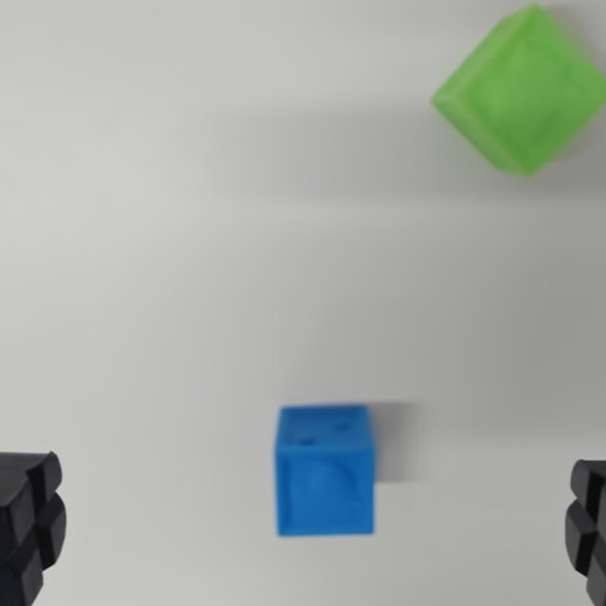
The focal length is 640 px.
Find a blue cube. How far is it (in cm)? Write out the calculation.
Pixel: (326, 445)
Edge pixels: (325, 405), (325, 534)
Apparent span = 534 - 405 = 129 px
True span ≈ 7.4 cm
Depth = focal length · true span / apparent span = 640 · 7.4 / 129 = 36.7 cm
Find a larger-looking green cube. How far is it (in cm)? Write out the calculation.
Pixel: (525, 91)
Edge pixels: (477, 47), (571, 137)
Apparent span = √((571 - 477)² + (137 - 47)²) = 130 px
True span ≈ 6.4 cm
Depth = focal length · true span / apparent span = 640 · 6.4 / 130 = 31.5 cm
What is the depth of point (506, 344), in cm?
37.8
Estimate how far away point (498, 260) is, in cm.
36.4
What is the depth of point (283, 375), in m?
0.381
